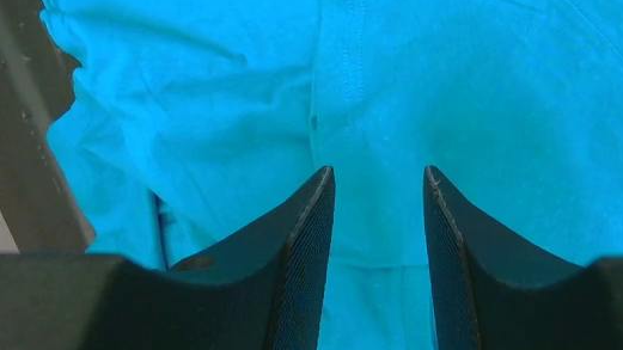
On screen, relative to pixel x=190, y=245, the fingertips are higher.
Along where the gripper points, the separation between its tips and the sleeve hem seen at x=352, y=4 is 10.6 cm.
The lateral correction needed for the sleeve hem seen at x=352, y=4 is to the left.
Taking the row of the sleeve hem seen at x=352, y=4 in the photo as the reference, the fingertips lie below it.
